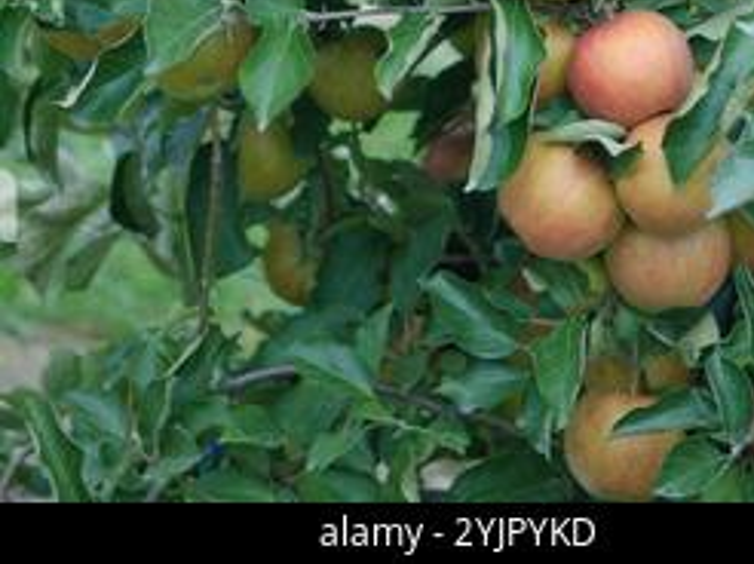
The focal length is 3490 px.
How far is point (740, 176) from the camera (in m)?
1.652
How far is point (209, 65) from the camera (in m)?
1.790
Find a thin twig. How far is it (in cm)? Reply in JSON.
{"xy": [213, 222], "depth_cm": 197.9}
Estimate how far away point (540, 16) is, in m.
1.787
